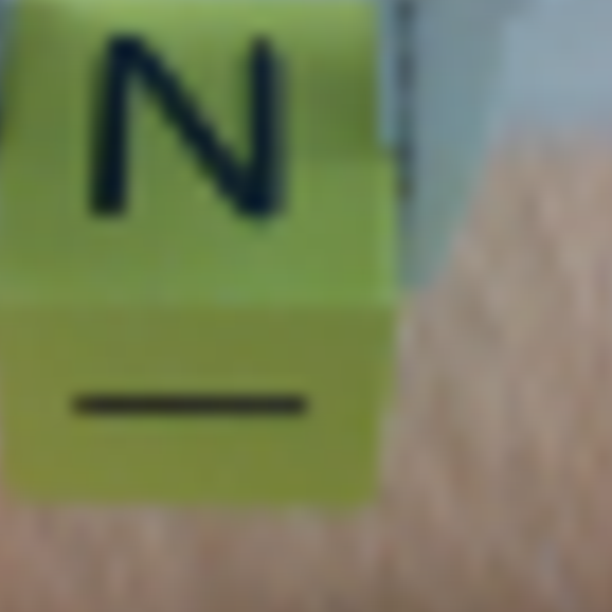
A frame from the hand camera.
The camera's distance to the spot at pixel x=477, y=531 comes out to 20cm.
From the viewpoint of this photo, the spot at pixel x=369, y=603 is 19cm away.
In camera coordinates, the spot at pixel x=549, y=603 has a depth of 19cm.
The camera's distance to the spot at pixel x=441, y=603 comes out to 19cm.
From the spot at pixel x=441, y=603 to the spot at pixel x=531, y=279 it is 4cm.
